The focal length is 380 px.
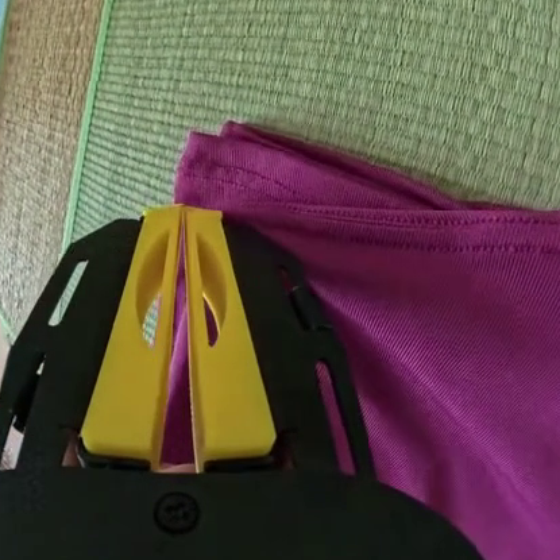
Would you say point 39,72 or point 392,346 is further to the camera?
point 39,72

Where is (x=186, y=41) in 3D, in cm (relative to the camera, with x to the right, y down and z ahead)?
(-3.9, -11.4, 15.4)

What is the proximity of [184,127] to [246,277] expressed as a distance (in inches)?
4.20

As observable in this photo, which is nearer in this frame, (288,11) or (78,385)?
(78,385)

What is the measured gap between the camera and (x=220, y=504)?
2.02 inches

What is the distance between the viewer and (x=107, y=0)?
17.3 centimetres

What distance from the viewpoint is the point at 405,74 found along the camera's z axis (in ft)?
0.375

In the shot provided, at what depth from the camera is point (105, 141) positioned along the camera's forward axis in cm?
19.6

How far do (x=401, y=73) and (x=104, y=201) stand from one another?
0.572 ft

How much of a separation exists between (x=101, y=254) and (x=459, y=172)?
109 mm

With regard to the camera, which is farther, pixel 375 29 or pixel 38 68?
pixel 38 68

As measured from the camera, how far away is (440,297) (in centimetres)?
11.3

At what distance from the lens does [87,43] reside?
0.194 metres

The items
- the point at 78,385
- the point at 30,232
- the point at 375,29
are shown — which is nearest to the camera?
the point at 78,385

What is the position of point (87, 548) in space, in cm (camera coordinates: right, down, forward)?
(-2.3, 3.8, 4.1)

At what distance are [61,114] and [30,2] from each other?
0.455ft

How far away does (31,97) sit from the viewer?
9.33 inches

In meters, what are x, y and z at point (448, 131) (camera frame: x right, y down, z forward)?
(0.056, -0.044, 0.112)

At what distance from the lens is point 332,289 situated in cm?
13.1

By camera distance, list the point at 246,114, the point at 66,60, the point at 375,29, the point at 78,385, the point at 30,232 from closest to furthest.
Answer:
the point at 78,385
the point at 375,29
the point at 246,114
the point at 66,60
the point at 30,232

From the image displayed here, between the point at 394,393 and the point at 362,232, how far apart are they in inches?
2.13

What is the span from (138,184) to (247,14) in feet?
0.342

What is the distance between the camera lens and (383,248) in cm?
12.3
